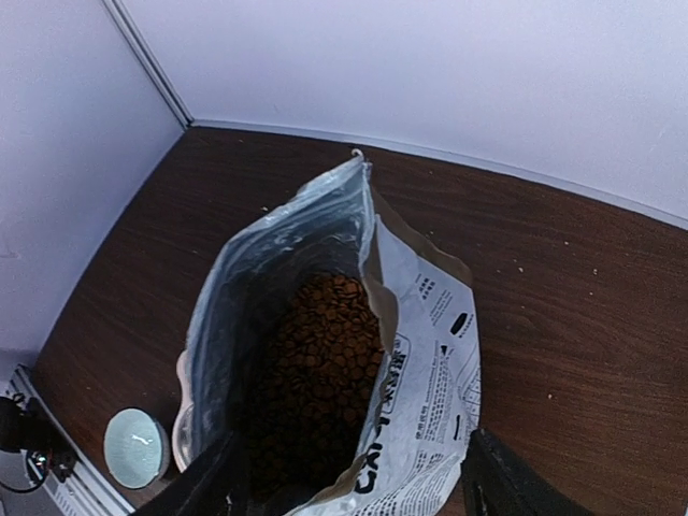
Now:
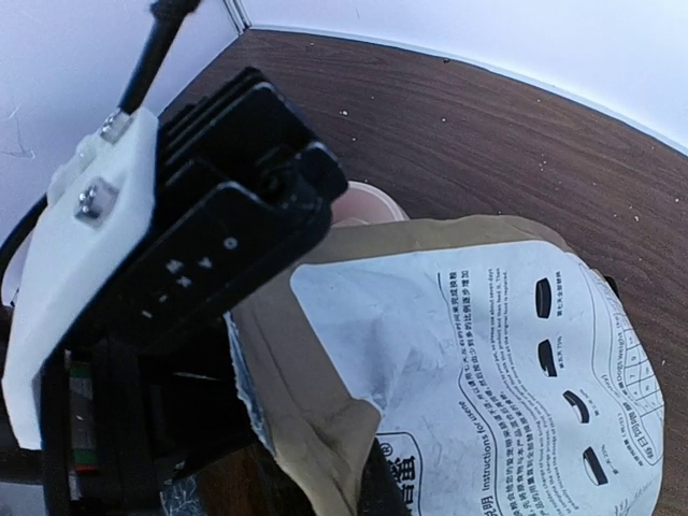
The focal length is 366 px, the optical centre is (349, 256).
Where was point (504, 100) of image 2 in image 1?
[399, 178]
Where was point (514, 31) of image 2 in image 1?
[405, 112]
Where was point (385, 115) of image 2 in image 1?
hidden
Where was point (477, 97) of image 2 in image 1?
[375, 179]
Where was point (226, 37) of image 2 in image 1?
[172, 134]
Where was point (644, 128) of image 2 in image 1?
[536, 178]
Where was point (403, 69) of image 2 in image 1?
[314, 160]
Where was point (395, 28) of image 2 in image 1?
[307, 119]
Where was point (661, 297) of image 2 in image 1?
[546, 338]
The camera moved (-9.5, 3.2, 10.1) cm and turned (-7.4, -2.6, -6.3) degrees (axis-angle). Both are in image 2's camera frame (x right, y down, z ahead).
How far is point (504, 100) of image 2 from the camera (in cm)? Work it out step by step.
Same point in image 1: (399, 178)
Lens distortion: too large to triangulate
Depth by eye ≈ 45.0 cm
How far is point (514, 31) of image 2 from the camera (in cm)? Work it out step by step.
Same point in image 1: (405, 112)
Lens distortion: too large to triangulate
Depth by eye ≈ 42.4 cm
